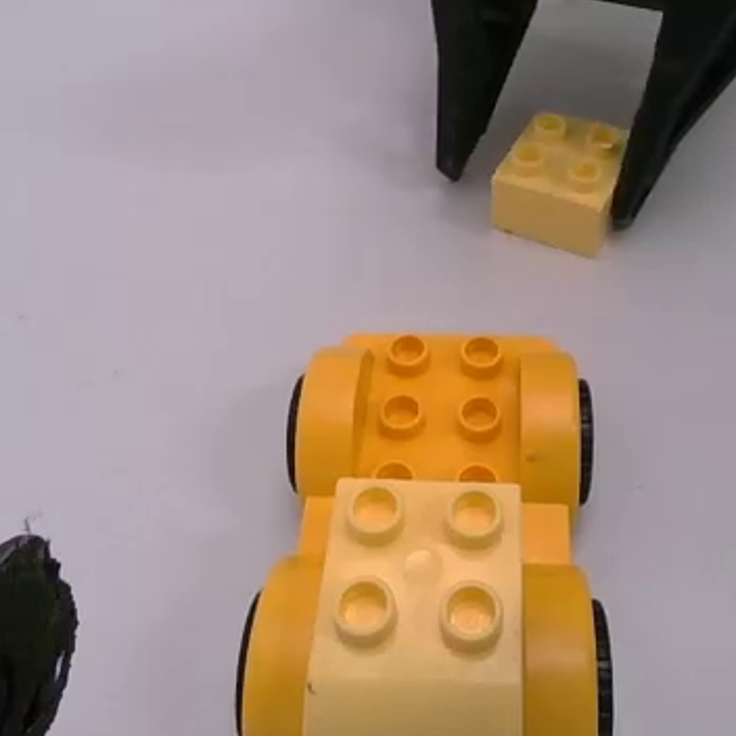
What is the two-direction offset between the gripper axis and the pale yellow block near (557, 176)? No need to be exact.
1 inch right, then 0 inches up

In this picture, how far from the camera is the pale yellow block near (557, 176)? No need to be exact.
9 inches

